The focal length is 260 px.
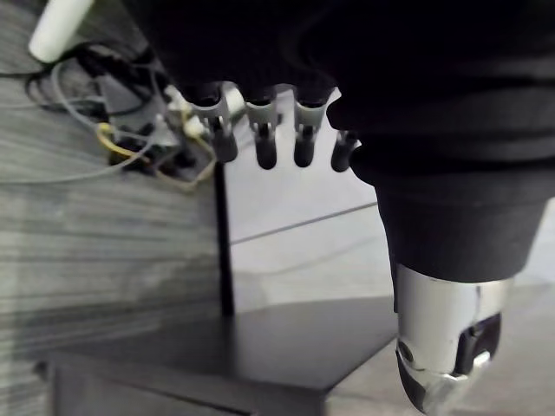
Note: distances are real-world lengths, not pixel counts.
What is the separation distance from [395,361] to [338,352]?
0.113 ft

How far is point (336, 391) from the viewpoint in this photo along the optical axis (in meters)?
0.096

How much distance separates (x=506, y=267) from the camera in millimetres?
52

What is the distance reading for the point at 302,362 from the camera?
0.135 metres

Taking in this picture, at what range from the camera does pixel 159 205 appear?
0.719 metres

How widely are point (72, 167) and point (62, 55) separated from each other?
0.281m

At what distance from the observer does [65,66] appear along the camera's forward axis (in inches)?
23.86

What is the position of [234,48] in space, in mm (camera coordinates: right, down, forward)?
(-13, -42, 65)

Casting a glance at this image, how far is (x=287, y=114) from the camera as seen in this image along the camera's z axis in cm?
73.6

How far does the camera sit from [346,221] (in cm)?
59.2

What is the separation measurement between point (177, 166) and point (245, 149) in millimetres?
212

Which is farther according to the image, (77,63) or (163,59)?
(77,63)

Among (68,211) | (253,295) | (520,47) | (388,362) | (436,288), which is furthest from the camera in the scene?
(253,295)

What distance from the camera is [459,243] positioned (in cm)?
5.2

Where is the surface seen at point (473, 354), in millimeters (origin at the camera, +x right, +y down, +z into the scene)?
(46, 33, 63)

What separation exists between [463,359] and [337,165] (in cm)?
12.8

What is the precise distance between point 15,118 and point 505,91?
776 mm

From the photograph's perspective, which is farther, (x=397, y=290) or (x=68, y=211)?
(x=68, y=211)

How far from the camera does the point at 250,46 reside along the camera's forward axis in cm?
6.3

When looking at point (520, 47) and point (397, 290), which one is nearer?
point (520, 47)

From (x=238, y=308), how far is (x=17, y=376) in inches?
18.13

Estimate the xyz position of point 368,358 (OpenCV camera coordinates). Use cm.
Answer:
(4.1, 6.9, 12.7)

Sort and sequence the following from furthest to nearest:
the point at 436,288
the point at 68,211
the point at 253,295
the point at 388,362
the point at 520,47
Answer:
the point at 253,295
the point at 68,211
the point at 388,362
the point at 436,288
the point at 520,47
